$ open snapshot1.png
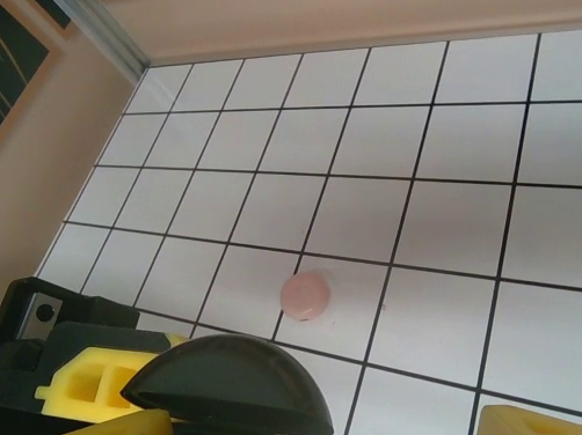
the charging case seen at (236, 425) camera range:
3.8 in
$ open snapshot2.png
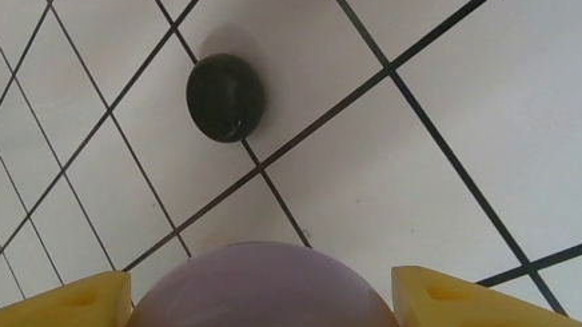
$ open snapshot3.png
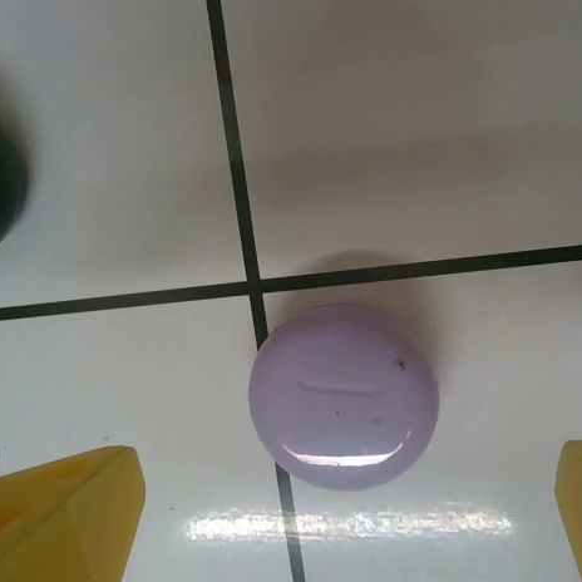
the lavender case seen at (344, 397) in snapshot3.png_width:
1.9 in
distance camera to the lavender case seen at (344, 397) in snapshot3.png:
4.8 in
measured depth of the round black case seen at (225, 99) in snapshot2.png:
11.0 in
